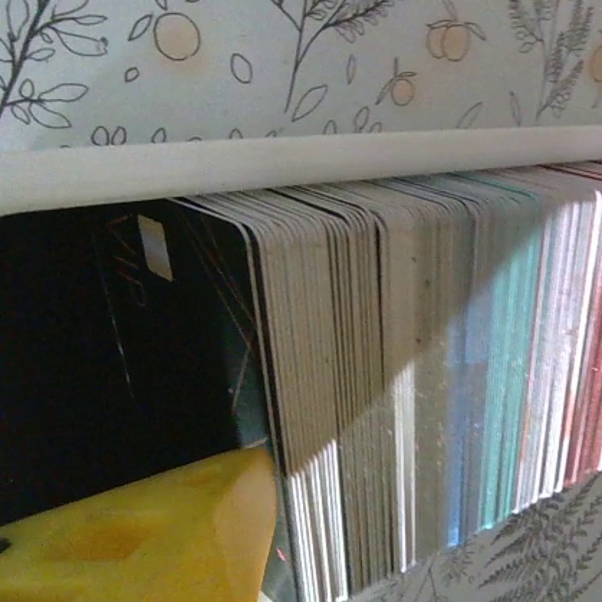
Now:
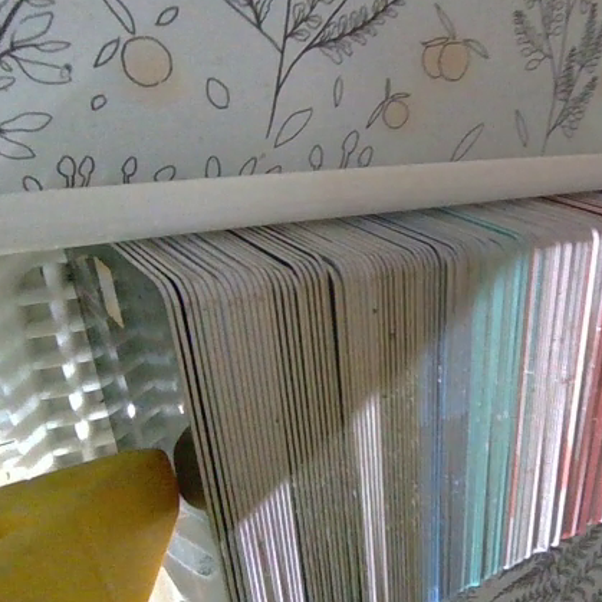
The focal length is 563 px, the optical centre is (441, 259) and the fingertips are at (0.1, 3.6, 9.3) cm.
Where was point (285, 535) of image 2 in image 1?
[329, 471]
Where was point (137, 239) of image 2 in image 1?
[199, 193]
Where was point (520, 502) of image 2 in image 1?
[530, 447]
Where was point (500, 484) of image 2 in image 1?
[513, 429]
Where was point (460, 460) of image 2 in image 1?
[480, 404]
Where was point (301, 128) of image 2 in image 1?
[316, 103]
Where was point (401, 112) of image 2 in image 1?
[407, 90]
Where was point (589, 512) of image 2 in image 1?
[588, 460]
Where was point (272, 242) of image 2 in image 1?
[320, 197]
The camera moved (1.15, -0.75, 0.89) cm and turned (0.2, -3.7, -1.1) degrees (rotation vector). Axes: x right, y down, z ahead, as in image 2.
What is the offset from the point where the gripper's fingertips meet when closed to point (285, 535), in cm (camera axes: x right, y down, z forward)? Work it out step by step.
Same point in image 1: (329, 471)
Lens distortion: small
Without the rotation = (329, 471) rotated by (-0.2, 3.7, 1.1) degrees = (362, 469)
Parallax in x = 362 - 285 = 77 px
Pixels from centre = 362 - 441 = -79 px
Depth = (focal length * move right - pixels from centre * move ahead) / parallax = (563 * 1.15 - (-79) * 0.89) / 77 = (647.45 - (-70.31)) / 77 = 717.76 / 77 = 9.3 cm
Right of the camera = (x - centre x) * depth / focal length = (285 - 441) * 9.3 / 563 = -2.6 cm
Down from the camera = (y - centre y) * depth / focal length = (535 - 259) * 9.3 / 563 = 4.6 cm
Offset = (right, down, depth) - fingertips = (-2.6, 4.6, 9.3) - (0.1, 3.6, 9.3) = (-2.7, 1.0, 0.0) cm
Would the fingertips close on that exact spot? maybe
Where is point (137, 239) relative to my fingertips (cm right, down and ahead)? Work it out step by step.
Same point in image 1: (199, 193)
Lens distortion: small
Without the rotation = (199, 193) rotated by (-0.2, 3.7, 1.1) degrees = (242, 192)
Parallax in x = 242 - 137 = 105 px
Pixels from centre = 242 - 441 = -199 px
Depth = (focal length * move right - pixels from centre * move ahead) / parallax = (563 * 1.15 - (-199) * 0.89) / 105 = (647.45 - (-177.11)) / 105 = 824.56 / 105 = 7.9 cm
Right of the camera = (x - centre x) * depth / focal length = (137 - 441) * 7.9 / 563 = -4.3 cm
Down from the camera = (y - centre y) * depth / focal length = (239 - 259) * 7.9 / 563 = -0.3 cm
Offset = (right, down, depth) - fingertips = (-4.3, -0.3, 7.9) - (0.1, 3.6, 9.3) = (-4.4, -3.9, -1.4) cm
Would the fingertips close on that exact spot? no
